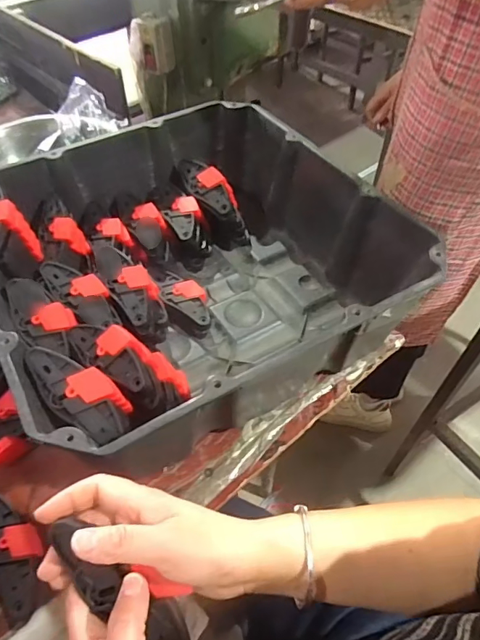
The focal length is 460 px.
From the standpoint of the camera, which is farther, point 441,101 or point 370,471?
point 370,471

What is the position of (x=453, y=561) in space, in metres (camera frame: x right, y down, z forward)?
(0.145, 0.164, 0.310)

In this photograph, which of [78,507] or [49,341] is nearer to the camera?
[78,507]

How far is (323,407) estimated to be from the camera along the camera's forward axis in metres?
0.532

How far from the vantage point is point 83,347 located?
46.1 centimetres

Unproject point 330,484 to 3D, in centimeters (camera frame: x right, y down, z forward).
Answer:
(23.5, 43.1, 119.1)

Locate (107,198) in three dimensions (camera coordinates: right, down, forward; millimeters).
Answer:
(-195, -177, 679)

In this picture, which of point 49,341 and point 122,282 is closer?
point 49,341

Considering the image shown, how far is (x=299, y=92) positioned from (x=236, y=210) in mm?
2043

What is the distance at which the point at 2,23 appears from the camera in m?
0.965

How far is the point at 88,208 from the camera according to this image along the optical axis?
65.6 cm

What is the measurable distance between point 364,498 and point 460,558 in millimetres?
918

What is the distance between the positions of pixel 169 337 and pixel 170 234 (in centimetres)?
16.0

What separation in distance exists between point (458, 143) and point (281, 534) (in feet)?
1.907

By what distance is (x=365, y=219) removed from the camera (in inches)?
22.52

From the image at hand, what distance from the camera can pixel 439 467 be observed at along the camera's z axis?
1.183 m

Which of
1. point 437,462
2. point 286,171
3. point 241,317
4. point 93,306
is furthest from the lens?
point 437,462

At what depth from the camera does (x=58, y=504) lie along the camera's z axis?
0.304 m

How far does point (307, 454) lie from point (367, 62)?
6.324ft

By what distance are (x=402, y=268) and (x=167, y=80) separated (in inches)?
31.20

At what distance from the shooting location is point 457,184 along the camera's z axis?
26.97 inches

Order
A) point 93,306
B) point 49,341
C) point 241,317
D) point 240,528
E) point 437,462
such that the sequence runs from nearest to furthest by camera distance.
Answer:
point 240,528 → point 49,341 → point 93,306 → point 241,317 → point 437,462

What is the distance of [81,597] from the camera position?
29.0 centimetres
